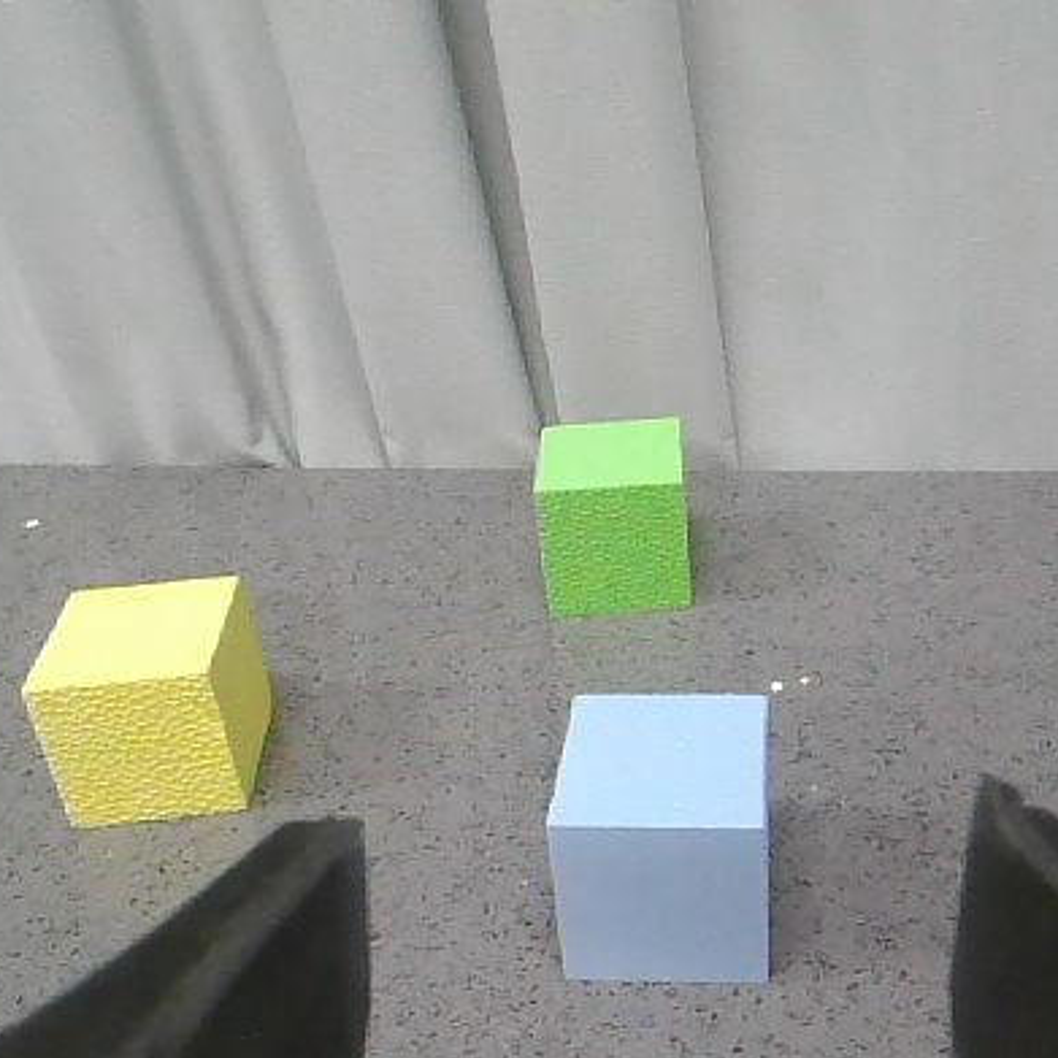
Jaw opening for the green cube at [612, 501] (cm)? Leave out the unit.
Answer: 5.9
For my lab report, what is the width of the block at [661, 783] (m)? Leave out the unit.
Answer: 0.059
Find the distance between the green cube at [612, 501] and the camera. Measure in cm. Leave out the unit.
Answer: 53.0
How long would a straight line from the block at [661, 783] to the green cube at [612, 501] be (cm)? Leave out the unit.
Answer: 18.3
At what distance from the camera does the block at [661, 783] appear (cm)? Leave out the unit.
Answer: 37.1
